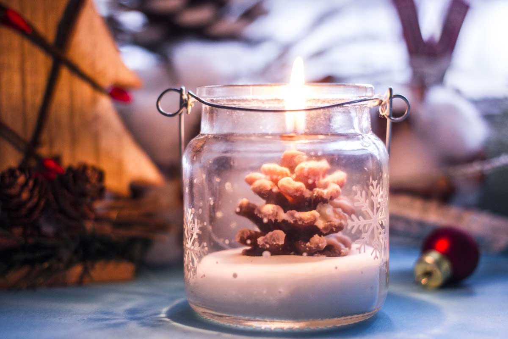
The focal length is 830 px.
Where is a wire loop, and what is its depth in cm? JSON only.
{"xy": [371, 102], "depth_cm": 33.6}
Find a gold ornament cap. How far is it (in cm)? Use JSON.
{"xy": [432, 269], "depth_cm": 37.9}
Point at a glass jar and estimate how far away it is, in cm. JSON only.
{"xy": [286, 209], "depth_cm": 30.8}
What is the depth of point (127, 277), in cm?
39.6
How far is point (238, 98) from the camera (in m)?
0.324
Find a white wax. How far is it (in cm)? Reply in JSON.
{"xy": [287, 285], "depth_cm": 30.1}
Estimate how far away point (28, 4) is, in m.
0.414
